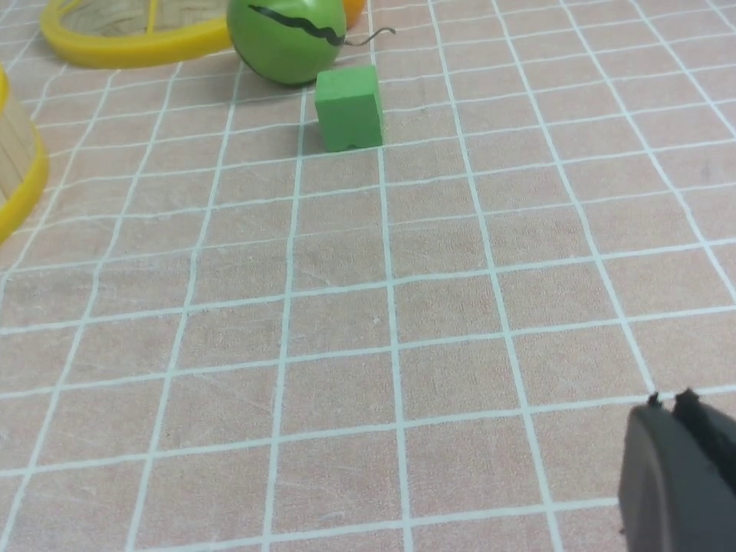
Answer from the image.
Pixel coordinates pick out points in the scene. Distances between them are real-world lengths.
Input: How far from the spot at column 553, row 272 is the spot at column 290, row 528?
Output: 6.5 inches.
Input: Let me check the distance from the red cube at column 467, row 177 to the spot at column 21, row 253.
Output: No red cube in view.
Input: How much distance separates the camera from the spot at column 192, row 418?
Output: 11.3 inches.
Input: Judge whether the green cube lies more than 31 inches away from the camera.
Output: No.
